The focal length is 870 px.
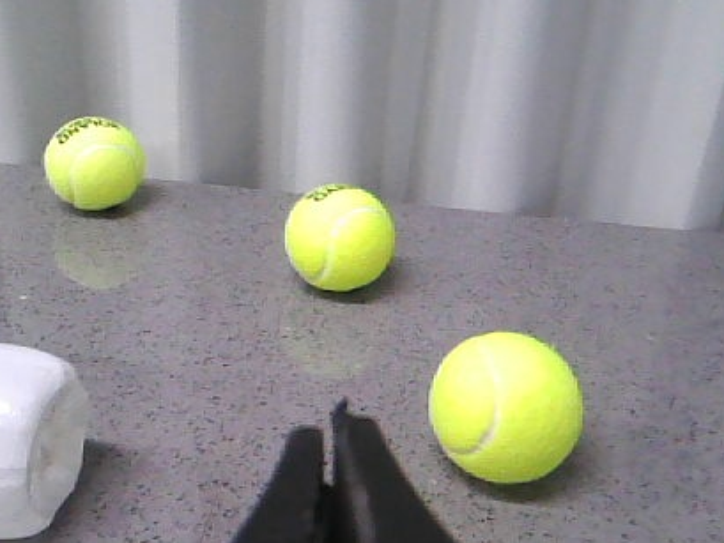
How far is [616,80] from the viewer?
0.663m

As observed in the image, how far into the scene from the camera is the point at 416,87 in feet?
2.215

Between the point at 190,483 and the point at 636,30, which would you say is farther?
the point at 636,30

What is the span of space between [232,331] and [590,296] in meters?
0.233

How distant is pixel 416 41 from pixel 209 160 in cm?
18.8

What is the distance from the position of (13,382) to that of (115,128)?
1.065 ft

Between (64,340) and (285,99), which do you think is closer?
(64,340)

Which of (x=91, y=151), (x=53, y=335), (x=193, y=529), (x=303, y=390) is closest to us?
(x=193, y=529)

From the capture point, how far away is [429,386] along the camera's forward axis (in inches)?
18.30

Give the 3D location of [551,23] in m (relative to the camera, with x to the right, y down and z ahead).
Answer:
(0.134, -0.176, 0.624)

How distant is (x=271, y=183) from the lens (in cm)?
72.2

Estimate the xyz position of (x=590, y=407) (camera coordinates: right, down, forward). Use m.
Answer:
(0.117, 0.070, 0.460)

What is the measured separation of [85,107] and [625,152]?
0.432 metres

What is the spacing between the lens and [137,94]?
0.672 meters

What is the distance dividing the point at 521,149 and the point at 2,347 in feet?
1.425

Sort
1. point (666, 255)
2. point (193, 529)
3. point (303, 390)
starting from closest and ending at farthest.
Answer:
point (193, 529)
point (303, 390)
point (666, 255)

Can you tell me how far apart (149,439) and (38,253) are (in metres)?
0.215

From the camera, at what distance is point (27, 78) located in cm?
67.1

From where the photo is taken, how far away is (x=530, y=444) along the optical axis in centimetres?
37.2

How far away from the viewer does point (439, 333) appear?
1.686 feet

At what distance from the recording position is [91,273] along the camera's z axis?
0.547 meters

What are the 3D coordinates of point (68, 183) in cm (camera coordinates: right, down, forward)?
(-20.3, -6.1, 59.3)

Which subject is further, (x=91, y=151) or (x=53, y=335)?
(x=91, y=151)
